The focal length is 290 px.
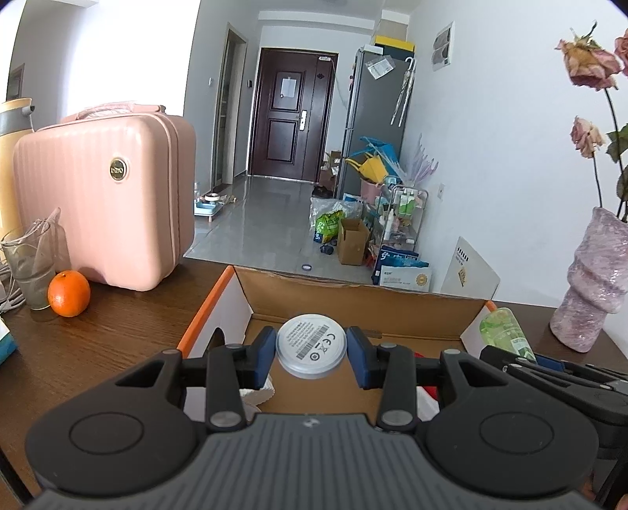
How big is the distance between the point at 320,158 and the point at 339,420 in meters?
4.657

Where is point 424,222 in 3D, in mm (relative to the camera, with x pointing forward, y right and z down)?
(1855, 746, -263)

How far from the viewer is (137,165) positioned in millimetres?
272

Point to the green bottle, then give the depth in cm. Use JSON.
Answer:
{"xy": [504, 330], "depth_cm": 18.3}

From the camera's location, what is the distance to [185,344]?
208 mm

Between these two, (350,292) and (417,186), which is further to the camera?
(417,186)

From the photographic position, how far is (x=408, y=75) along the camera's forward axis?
90.40 inches

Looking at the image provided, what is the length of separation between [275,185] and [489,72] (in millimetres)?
3446

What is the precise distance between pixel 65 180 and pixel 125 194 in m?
0.107

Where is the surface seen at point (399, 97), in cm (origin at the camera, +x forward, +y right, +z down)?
(242.5, 83.7, -157.5)

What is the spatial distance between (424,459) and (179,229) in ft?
1.332

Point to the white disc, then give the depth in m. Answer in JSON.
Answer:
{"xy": [311, 345], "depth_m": 0.132}

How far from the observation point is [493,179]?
1.063 meters

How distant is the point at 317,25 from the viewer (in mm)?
3325

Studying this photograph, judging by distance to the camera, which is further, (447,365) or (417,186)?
(417,186)

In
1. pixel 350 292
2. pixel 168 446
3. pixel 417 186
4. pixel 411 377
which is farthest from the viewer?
pixel 417 186

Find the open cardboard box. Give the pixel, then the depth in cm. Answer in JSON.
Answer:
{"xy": [353, 302], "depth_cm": 34.3}

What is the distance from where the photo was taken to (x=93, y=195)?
0.928ft

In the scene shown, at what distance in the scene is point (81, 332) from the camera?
0.891ft

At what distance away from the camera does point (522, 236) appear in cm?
84.5
